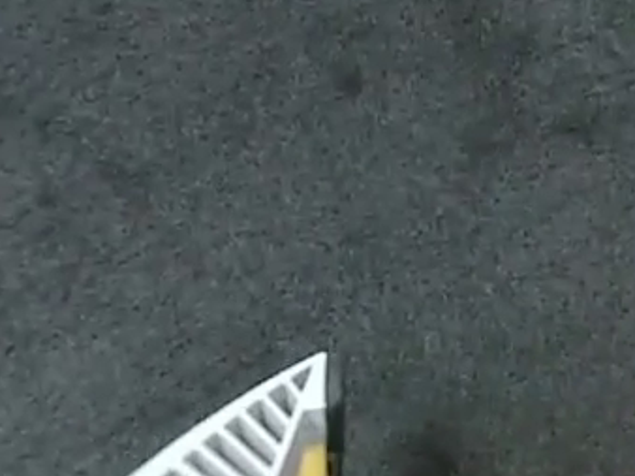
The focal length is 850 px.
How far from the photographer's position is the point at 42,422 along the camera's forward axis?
0.166 m

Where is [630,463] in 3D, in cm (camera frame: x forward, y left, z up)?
(15.6, -5.9, -4.2)

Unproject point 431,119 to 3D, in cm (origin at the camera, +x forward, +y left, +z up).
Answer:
(17.7, -2.4, 2.5)

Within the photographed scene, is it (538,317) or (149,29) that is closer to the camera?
(538,317)

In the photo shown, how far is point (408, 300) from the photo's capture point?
167 mm

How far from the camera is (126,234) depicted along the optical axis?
0.574ft

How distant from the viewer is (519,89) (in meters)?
0.178

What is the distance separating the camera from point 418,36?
0.182 meters

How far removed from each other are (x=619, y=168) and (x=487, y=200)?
0.092 feet

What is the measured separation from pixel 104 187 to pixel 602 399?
10.8 centimetres

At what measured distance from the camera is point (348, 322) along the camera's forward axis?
16.7cm

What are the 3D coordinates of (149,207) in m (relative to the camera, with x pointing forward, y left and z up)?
(0.176, 0.034, 0.006)

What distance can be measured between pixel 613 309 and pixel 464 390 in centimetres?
3.4

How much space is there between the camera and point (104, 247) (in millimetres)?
175

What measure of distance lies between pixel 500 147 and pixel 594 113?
0.84 inches

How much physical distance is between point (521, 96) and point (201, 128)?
0.067 m

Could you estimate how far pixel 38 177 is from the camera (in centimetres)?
18.0

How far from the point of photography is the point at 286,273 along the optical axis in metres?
0.170
